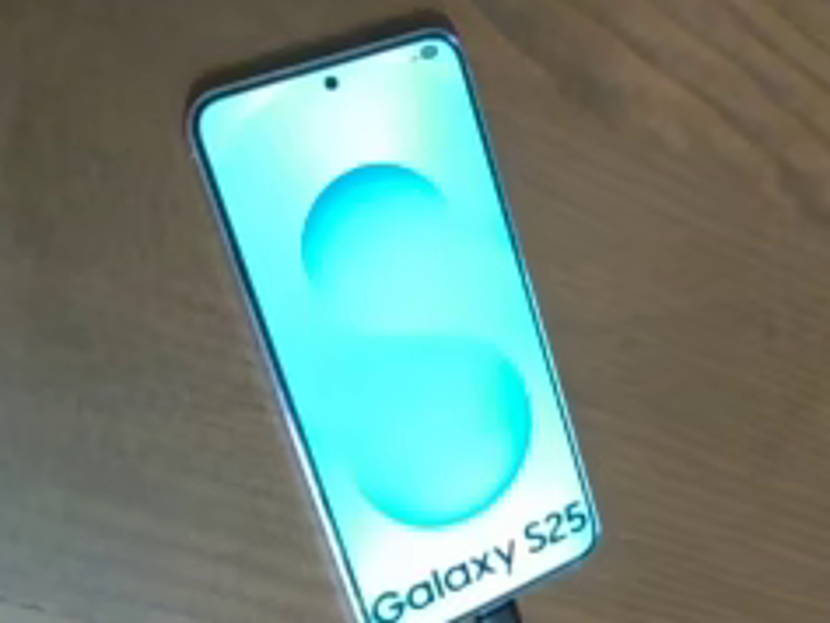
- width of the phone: 6.8 cm
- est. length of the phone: 14.6 cm
